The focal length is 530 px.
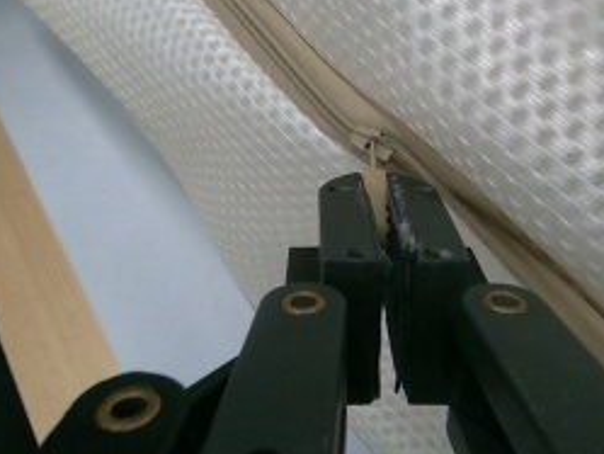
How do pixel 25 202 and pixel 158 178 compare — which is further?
pixel 25 202

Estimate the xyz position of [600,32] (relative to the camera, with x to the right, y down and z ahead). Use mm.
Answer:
(51, -33, 84)

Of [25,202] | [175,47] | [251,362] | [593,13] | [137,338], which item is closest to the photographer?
[251,362]

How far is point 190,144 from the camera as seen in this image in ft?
0.558

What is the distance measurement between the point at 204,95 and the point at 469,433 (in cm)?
11.9

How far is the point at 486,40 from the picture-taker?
0.308 ft

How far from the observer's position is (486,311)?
67 millimetres

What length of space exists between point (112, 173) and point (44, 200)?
3.6 centimetres

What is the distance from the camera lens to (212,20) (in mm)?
164

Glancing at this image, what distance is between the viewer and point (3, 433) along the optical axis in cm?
24.5

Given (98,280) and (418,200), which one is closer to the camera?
(418,200)

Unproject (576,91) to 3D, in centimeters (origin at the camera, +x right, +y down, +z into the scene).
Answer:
(4.8, -2.4, 8.8)

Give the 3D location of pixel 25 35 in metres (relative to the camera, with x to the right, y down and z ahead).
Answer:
(-0.151, -0.106, 0.297)

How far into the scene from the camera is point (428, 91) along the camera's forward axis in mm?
105

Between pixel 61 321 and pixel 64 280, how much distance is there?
0.018 m

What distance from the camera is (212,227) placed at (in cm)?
17.9

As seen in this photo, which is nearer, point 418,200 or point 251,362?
point 251,362

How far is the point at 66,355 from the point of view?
230 millimetres

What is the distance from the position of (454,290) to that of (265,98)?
0.273 feet

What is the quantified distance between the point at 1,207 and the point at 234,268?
0.544 feet

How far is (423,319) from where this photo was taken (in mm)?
77

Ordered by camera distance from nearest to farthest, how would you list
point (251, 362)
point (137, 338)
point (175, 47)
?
point (251, 362), point (175, 47), point (137, 338)

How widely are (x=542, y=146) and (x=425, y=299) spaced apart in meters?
0.039
